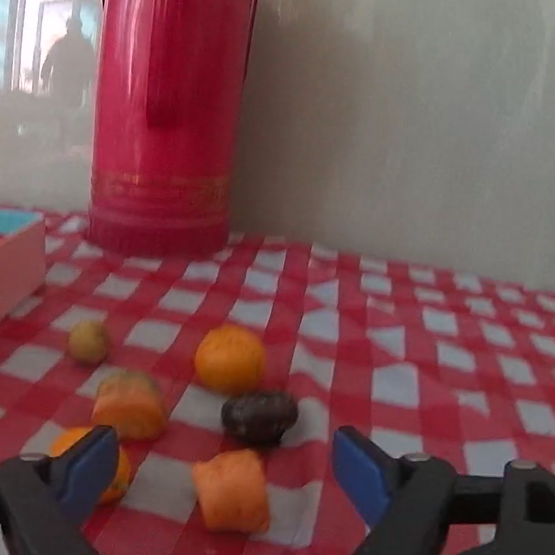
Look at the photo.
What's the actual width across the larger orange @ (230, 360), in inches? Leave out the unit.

1.6

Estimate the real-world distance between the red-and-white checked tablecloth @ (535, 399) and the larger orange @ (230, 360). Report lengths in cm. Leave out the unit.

21.9

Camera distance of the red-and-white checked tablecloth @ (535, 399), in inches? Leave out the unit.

11.4

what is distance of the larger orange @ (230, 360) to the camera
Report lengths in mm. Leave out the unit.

258

